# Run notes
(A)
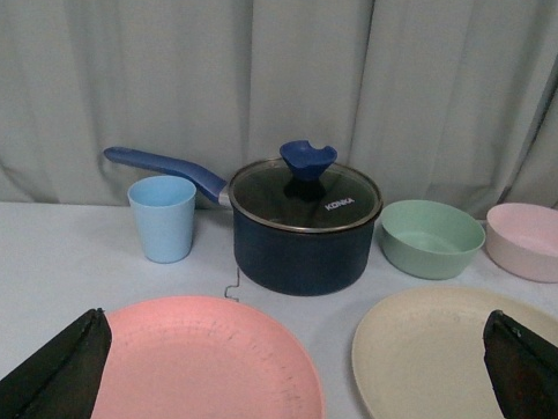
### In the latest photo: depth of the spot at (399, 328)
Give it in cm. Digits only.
45.1

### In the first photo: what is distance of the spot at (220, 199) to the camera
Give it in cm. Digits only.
53.9

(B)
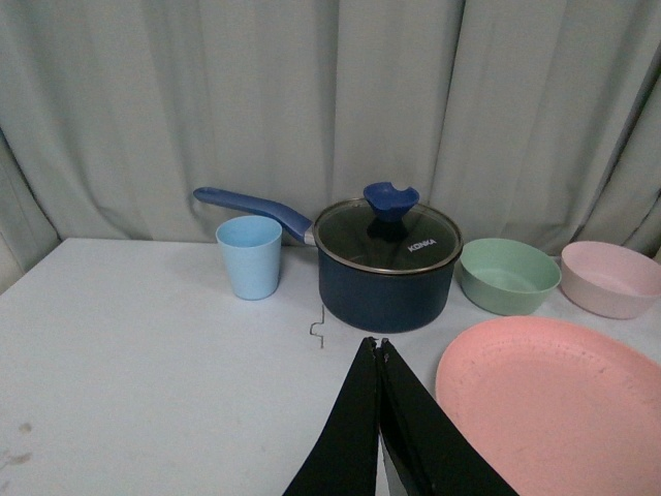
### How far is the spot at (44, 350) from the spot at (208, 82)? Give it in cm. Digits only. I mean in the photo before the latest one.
48.2

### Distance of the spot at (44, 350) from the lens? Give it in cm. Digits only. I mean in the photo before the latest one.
8.0

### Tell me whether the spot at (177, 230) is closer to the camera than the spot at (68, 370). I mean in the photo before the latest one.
no

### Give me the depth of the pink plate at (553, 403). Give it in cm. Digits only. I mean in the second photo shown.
37.7

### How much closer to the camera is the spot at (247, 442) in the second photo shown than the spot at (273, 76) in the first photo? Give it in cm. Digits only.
17.3

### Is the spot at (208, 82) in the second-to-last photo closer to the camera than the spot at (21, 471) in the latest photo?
no

